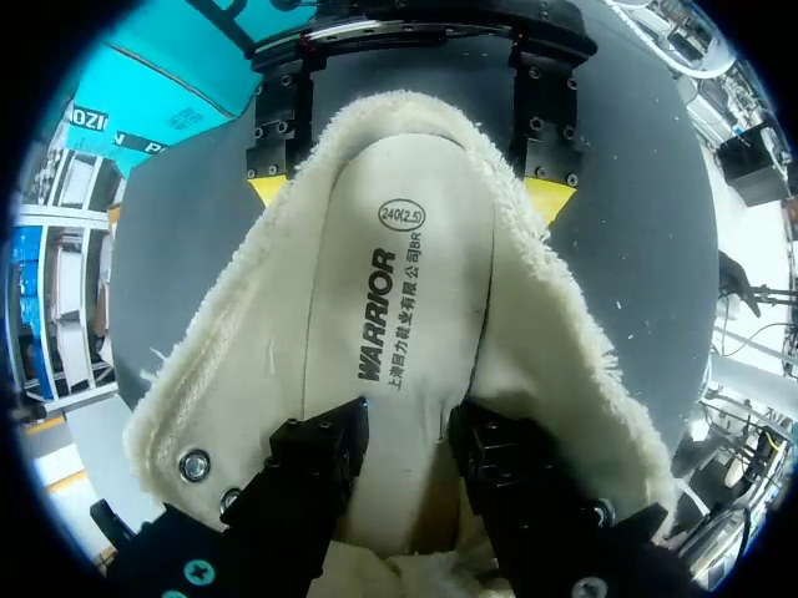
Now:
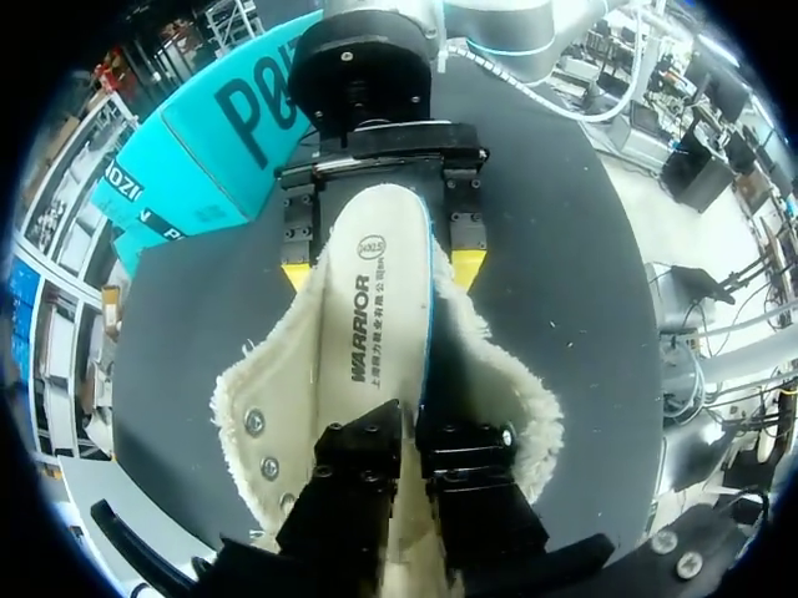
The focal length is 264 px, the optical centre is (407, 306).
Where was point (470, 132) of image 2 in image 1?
[572, 11]
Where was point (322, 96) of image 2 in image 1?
out of view
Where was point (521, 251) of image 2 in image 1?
[601, 194]
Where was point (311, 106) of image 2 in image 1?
moved
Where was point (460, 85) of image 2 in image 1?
out of view
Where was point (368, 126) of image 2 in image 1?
out of view
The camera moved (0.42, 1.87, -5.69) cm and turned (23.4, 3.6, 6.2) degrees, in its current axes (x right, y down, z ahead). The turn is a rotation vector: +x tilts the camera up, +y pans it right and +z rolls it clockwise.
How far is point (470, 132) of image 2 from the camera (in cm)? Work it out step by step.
Match in image 1: (572, 11)
Lens distortion: too large to triangulate
Depth ≈ 12.1 cm
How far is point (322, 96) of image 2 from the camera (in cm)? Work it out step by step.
Match in image 1: out of view, so can't triangulate
Depth ≈ 9.7 cm
